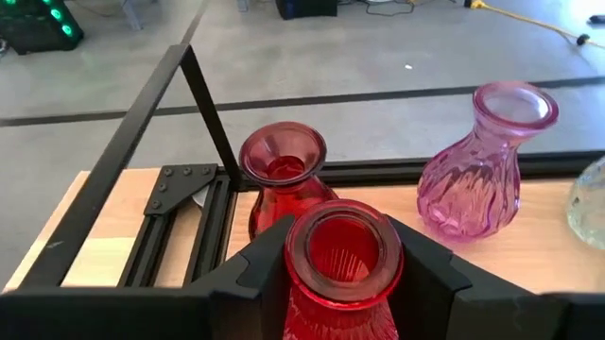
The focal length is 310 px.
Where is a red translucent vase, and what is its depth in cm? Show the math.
Position in the image: (343, 253)
Edge pixels: (287, 269), (401, 270)
Size in the image = sqrt((401 - 287)**2 + (270 - 269)**2) = 114 px
Physical size ~ 2.9 cm
Distance from the camera = focal length * physical size / size in the image = 310 * 2.9 / 114 = 7.9 cm
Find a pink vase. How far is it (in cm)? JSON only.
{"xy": [469, 179], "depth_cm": 17.8}
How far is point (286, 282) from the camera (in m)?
0.085
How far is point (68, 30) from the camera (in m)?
2.297
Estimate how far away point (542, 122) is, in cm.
14.2
